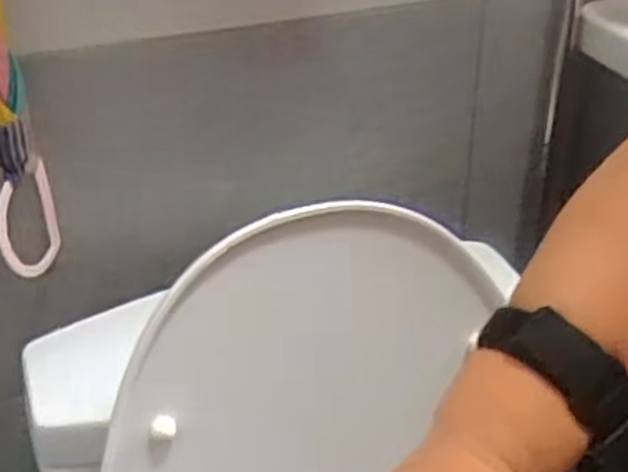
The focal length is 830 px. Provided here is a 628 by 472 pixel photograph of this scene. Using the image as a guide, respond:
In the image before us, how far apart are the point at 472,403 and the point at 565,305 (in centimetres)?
5.5

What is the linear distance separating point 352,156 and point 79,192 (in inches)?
9.26

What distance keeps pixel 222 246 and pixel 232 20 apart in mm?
196

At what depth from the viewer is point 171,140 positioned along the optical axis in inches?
27.05

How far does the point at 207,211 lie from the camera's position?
72.8cm

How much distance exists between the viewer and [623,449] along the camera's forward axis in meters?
0.332

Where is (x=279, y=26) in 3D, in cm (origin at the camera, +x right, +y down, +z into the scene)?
(-2.6, -16.2, 66.4)

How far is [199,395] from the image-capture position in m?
0.593

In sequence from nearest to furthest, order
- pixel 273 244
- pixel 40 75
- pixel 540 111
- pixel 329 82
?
1. pixel 273 244
2. pixel 40 75
3. pixel 329 82
4. pixel 540 111

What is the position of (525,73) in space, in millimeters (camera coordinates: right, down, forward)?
(195, -149, 763)

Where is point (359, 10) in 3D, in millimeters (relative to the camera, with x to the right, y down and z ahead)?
(37, -180, 678)

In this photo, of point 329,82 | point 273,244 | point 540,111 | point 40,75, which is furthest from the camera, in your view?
point 540,111

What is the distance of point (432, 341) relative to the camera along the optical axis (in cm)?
62.3

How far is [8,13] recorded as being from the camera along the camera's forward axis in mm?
586

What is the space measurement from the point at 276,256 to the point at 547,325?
26.8cm

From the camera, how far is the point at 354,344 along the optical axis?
0.612 metres

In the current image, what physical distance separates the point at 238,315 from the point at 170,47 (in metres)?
0.213

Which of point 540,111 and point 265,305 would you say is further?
point 540,111

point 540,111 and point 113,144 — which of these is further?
point 540,111

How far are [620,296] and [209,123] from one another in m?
0.438

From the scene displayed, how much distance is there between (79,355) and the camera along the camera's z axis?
640 millimetres

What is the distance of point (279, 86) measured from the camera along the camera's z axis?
693mm

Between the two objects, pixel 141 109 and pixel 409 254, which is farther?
pixel 141 109
